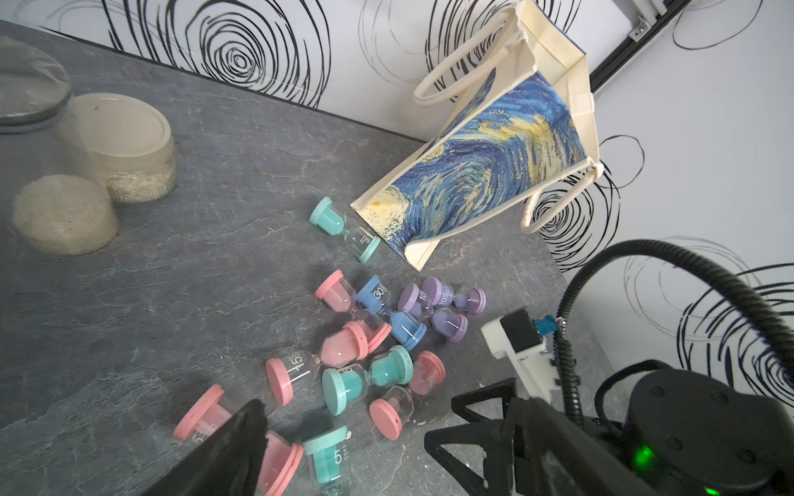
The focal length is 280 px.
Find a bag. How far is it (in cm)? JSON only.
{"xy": [517, 138], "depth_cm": 34.0}
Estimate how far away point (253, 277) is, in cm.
33.6
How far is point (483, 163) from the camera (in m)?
0.38
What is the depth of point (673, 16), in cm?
58.5
